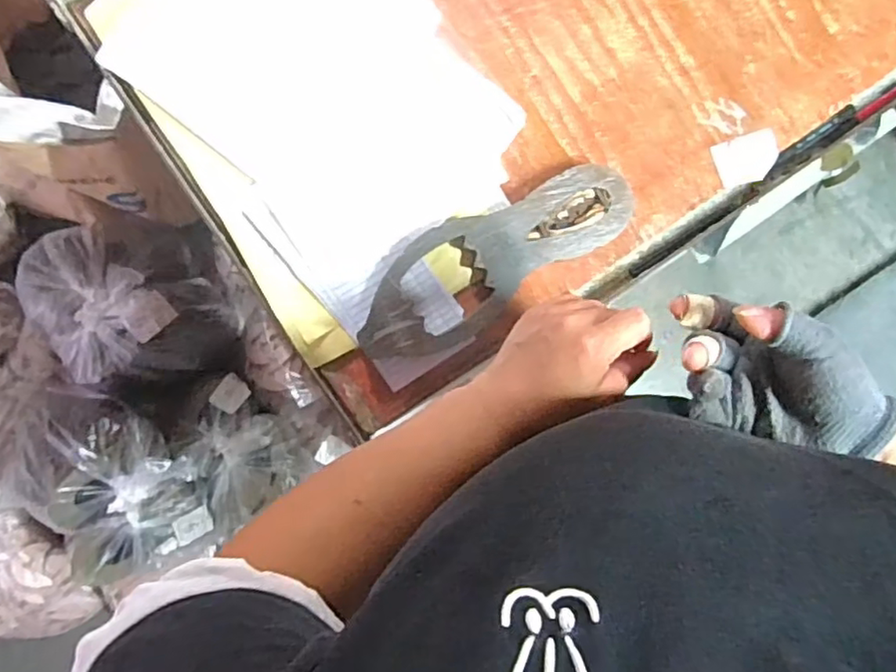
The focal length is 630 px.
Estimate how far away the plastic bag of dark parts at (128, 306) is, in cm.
98.8
